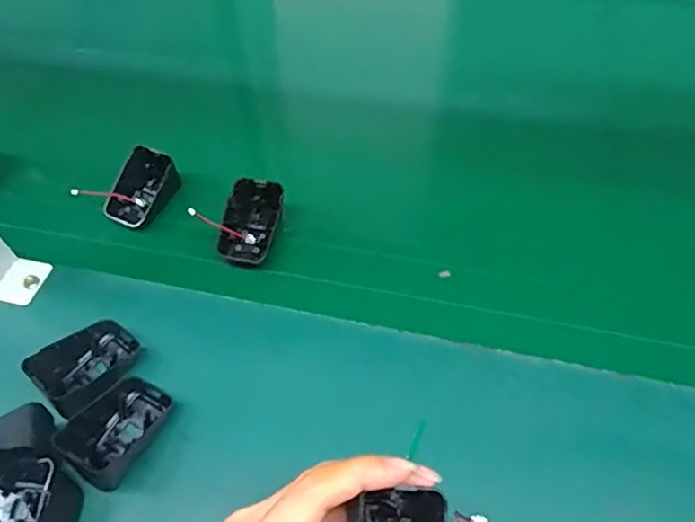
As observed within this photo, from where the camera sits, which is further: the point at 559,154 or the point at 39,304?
the point at 559,154

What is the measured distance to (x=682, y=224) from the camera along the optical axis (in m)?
0.51

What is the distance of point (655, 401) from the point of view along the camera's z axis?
0.38 m

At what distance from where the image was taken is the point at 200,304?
0.45 metres

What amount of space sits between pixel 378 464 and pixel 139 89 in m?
0.58

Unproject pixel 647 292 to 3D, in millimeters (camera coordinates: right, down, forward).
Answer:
(252, 26, 487)

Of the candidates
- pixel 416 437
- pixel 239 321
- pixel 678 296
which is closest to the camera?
pixel 416 437

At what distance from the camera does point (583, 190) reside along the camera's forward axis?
558mm

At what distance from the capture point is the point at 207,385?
404 mm

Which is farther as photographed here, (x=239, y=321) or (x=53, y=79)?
(x=53, y=79)

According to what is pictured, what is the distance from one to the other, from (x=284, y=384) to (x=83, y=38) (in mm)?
533

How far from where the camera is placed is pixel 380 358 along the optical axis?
407mm

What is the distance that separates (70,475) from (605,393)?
356 mm

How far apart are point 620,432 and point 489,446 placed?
8.3 centimetres

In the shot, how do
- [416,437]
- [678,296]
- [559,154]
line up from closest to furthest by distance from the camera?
[416,437], [678,296], [559,154]

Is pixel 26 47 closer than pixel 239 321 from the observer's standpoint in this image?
No

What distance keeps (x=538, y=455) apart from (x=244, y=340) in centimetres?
21.6

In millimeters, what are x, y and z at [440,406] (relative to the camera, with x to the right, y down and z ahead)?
(62, 98, 384)

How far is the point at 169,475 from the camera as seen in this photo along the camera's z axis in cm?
37.2

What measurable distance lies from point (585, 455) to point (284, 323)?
223 mm

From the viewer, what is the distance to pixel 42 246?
0.49 meters

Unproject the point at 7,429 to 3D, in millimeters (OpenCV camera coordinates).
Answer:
(-224, 110, 363)

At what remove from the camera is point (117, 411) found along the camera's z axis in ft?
1.26
